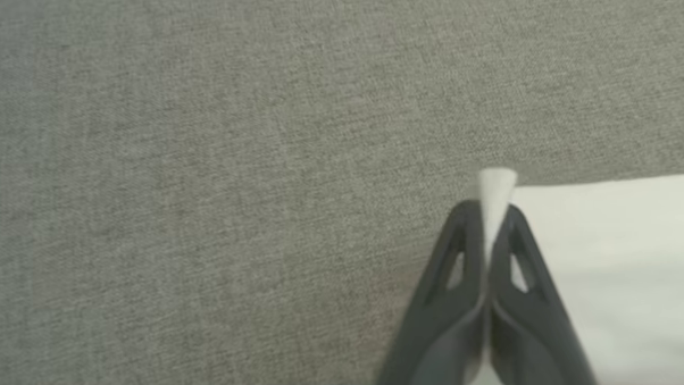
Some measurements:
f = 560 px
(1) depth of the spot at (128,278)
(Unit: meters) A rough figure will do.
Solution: 0.17 m
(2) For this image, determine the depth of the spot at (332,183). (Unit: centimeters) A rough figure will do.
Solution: 17 cm
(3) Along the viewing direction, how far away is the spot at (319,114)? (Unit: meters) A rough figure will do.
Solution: 0.18 m
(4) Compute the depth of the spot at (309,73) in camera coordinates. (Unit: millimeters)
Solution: 191 mm
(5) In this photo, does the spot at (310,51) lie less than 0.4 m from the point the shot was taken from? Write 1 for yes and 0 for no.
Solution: 1
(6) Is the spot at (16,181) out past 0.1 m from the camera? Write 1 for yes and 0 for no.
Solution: 1
